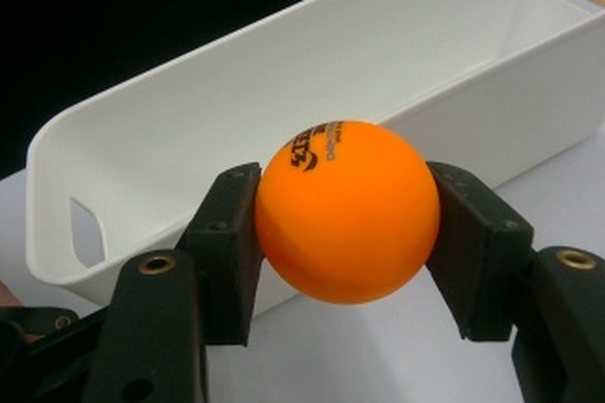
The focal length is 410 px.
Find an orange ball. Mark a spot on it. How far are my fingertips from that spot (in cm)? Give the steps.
Where the fingertips would meet: at (344, 236), depth ≈ 11.2 cm
Orange ball: at (348, 206), depth ≈ 8.1 cm
Ahead = object depth - fingertip depth = 8.1 - 11.2 = -3.1 cm
Right of the fingertips ≈ -0.2 cm
Down from the fingertips ≈ -0.8 cm
Straight-line distance = sqrt(ahead^2 + right^2 + down^2) = sqrt((-3.1)^2 + (-0.2)^2 + (-0.8)^2) = 3.2 cm
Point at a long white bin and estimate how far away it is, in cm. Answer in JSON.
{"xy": [447, 56], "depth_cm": 25.9}
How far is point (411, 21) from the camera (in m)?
0.230
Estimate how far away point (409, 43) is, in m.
0.240
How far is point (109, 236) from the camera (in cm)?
20.3
